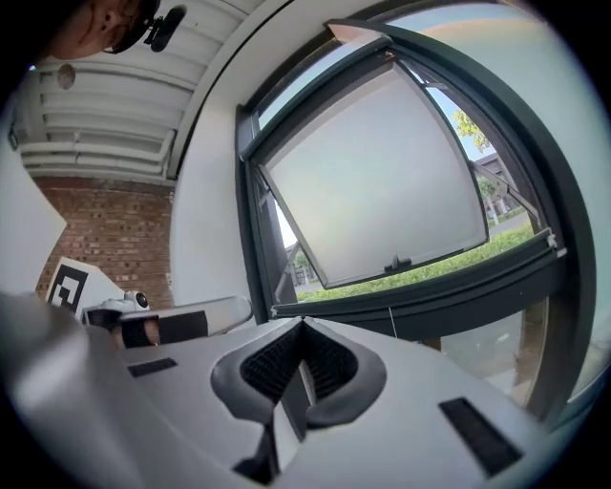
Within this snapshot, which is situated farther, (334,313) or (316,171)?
(316,171)

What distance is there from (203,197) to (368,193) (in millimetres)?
663

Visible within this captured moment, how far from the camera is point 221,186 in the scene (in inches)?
22.16

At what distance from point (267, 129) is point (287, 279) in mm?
672

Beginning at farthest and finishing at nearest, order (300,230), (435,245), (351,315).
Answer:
(300,230), (435,245), (351,315)

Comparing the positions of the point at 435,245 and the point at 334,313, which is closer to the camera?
the point at 334,313

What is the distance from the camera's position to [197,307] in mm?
85

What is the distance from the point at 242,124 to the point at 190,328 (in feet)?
3.723

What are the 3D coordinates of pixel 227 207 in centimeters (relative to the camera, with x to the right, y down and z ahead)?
(-33.3, -16.7, 56.3)

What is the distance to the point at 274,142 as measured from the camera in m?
0.580

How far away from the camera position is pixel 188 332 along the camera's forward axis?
2.84 inches

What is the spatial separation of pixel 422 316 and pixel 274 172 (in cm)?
82.7

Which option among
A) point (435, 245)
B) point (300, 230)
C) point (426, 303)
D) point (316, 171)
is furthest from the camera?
point (300, 230)

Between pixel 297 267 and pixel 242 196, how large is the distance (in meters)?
0.428

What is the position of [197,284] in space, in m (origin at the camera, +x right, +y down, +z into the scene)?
(-0.347, 0.120, 0.391)

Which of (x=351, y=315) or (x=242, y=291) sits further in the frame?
(x=242, y=291)

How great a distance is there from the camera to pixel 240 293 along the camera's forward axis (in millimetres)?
489

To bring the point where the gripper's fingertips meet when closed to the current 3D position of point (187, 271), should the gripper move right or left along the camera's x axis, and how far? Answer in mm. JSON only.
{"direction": "left", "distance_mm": 368}

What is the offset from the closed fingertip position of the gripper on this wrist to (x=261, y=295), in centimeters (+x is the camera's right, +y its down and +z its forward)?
(-15.8, 12.9, 40.3)

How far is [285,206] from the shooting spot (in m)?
0.729

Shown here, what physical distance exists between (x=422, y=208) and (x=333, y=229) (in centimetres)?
38.1

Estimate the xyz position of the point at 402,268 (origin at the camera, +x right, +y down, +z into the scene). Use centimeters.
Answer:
(40.6, 9.3, 53.6)

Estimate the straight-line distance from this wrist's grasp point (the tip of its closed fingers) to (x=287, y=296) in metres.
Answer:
0.539

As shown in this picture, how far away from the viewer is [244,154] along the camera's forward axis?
618 mm

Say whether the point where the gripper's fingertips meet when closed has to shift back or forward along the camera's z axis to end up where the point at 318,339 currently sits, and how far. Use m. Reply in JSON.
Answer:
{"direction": "back", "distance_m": 0.023}

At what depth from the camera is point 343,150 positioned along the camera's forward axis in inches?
20.56

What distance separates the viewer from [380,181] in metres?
0.499
